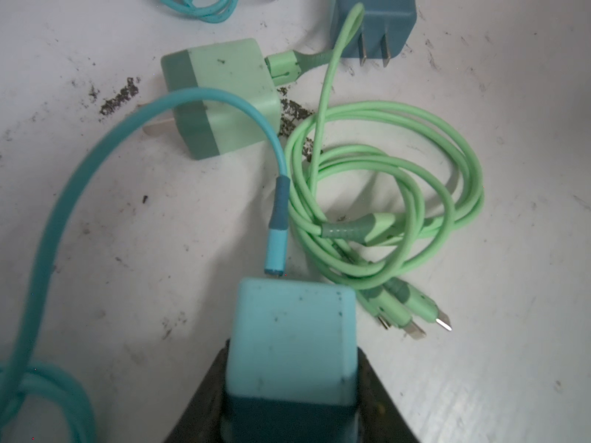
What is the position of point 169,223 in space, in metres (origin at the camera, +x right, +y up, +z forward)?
(-0.058, -0.001, 0.113)

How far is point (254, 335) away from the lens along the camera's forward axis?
0.08 meters

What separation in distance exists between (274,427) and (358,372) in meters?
0.03

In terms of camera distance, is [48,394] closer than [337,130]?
Yes

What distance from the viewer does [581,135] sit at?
14.4 centimetres

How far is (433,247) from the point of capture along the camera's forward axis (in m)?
0.10

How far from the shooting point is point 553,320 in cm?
11.4

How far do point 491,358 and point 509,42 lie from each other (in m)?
0.18

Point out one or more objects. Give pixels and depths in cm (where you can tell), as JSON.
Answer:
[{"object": "teal cable", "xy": [61, 222]}, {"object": "counter", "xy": [510, 268], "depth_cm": 11.9}, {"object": "coiled green cable", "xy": [380, 226]}, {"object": "green charger", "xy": [231, 68], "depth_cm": 10.9}, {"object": "teal plug", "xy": [291, 344], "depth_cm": 7.6}]

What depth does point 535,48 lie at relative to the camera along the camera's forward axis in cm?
16.1

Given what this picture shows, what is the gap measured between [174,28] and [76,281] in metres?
0.14

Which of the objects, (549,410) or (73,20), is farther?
(73,20)

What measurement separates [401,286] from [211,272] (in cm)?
8.0

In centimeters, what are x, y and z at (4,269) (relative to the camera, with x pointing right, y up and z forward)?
(-12.4, -1.9, 10.2)

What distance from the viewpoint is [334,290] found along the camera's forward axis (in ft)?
0.27

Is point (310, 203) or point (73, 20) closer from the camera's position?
point (310, 203)

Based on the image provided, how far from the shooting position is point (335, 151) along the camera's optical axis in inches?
4.89

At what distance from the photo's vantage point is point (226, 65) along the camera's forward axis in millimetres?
109
